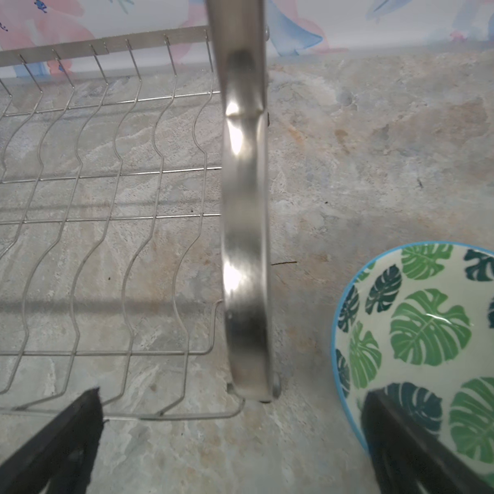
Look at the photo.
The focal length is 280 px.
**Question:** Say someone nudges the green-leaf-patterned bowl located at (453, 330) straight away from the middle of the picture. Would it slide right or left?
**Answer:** Right.

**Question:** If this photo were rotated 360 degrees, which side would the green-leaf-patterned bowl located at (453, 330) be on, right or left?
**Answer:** Right.

